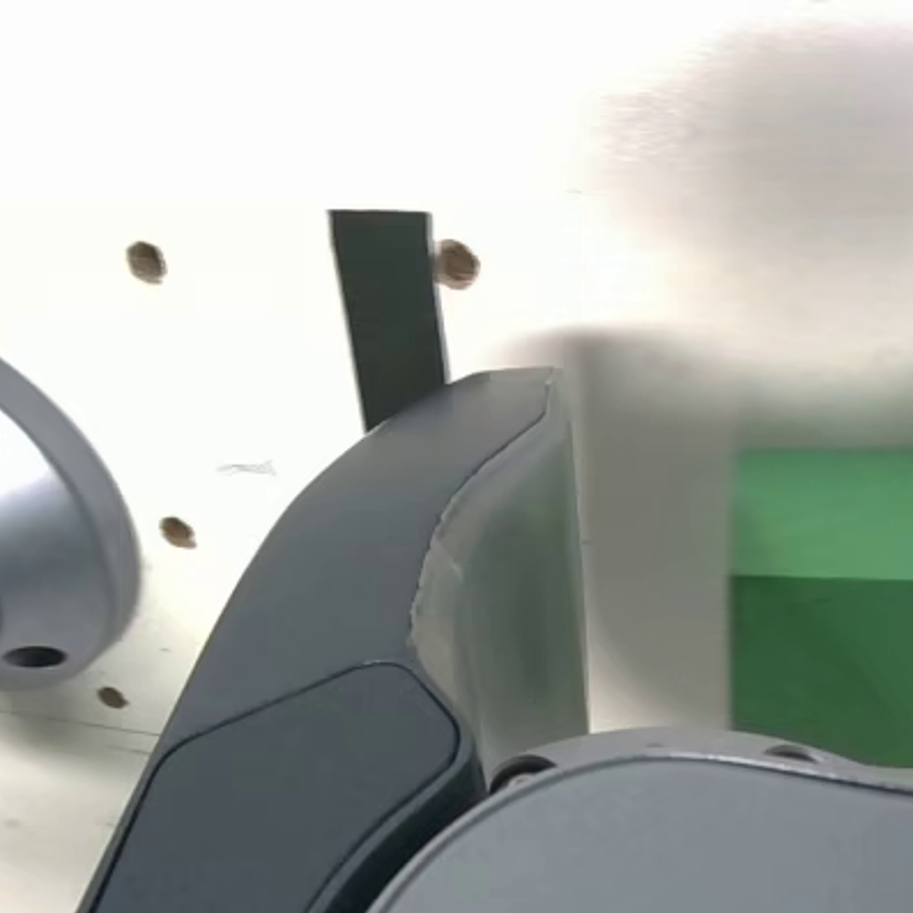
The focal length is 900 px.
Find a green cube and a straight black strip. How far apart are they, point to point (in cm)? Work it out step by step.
Green cube: at (863, 562), depth: about 13.8 cm
Straight black strip: at (382, 249), depth: about 16.6 cm
Gap across the image: about 9.6 cm
Depth gap = 16.6 - 13.8 = 2.8 cm
Total distance = sqrt(gap across the image^2 + depth gap^2) = sqrt(9.6^2 + 2.8^2) = 10.0 cm
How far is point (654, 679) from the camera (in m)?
0.205
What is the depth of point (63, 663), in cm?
22.2
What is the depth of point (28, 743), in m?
0.267
